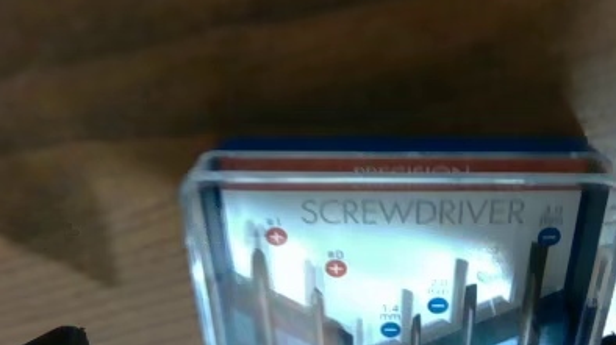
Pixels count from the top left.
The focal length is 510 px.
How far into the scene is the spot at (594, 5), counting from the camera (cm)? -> approximately 7.9 centimeters
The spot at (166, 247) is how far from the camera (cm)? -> approximately 10.9 centimeters
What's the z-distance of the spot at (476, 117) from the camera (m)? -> approximately 0.089 meters
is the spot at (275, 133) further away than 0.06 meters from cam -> yes
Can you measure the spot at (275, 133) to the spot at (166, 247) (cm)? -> approximately 3.6 centimeters
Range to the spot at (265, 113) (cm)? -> approximately 9.4 centimeters
